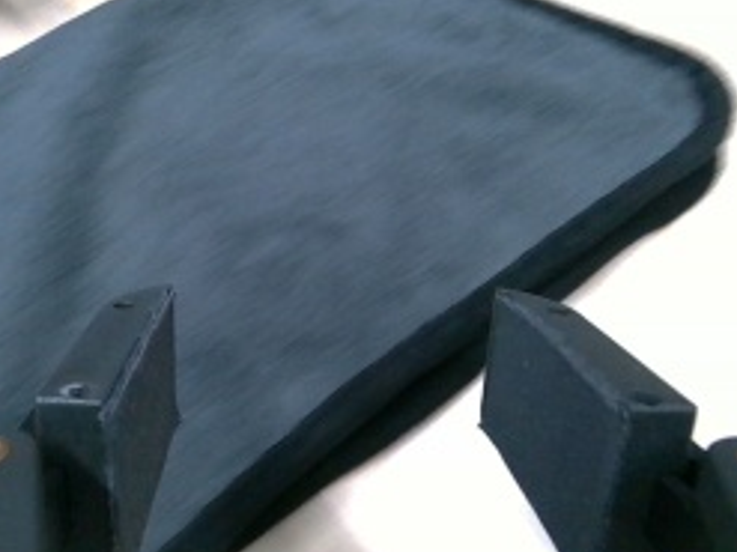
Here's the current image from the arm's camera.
The picture puts the fabric at <204, 183> at a depth of 188 millimetres.
The fabric at <204, 183> lies at a distance from point <493, 234> of about 84 millimetres.
Point <132, 231> sits 175 millimetres from the camera.
